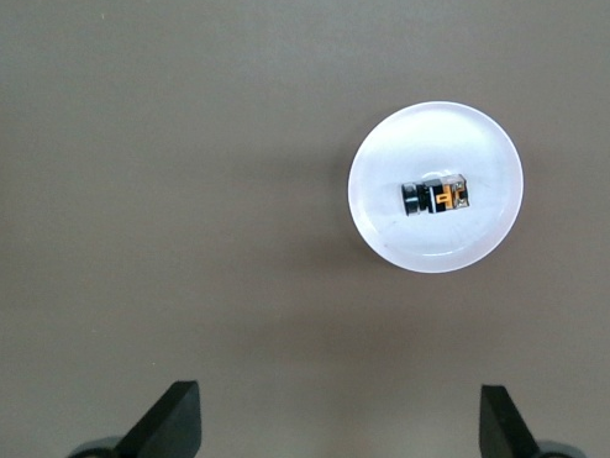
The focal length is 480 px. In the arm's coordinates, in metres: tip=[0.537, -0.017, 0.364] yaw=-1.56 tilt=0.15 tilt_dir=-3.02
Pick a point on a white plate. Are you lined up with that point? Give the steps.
White plate: at (435, 135)
Where the gripper would land: (356, 191)
Gap right in the image ≈ 0.085 m
Gap up in the image ≈ 0.057 m
Image right, in the arm's axes = (cos(yaw), sin(yaw)) = (cos(-1.56), sin(-1.56)) = (0.011, -1.000)
Image up, in the arm's axes = (-sin(yaw), cos(yaw)) = (1.000, 0.011)
Move = gap right × image right + gap up × image up = 0.085 × (0.011, -1.000) + 0.057 × (1.000, 0.011) = (0.058, -0.084) m
Goal = tip + move = (0.537, -0.017) + (0.058, -0.084) = (0.595, -0.101) m
Length of the move = √(0.058² + (-0.084)²) = 0.102 m
Lined up (within 0.02 m)? 0.102 ≥ 0.02, so no
